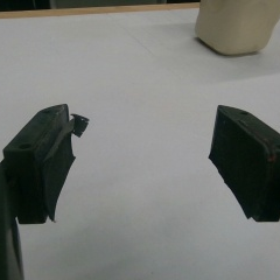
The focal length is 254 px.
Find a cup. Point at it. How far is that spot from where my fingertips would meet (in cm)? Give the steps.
Where the fingertips would meet: at (140, 129), depth ≈ 10.8 cm
Cup: at (238, 22), depth ≈ 29.2 cm
Forward = object depth - fingertip depth = 29.2 - 10.8 = 18.4 cm
Right of the fingertips ≈ 12.2 cm
Down from the fingertips ≈ -13.2 cm
Distance = √(forward² + right² + down²) = √(18.4² + 12.2² + (-13.2)²) = 25.7 cm
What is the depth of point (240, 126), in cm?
9.2
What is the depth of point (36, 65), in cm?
27.3
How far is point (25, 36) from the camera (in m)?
0.326
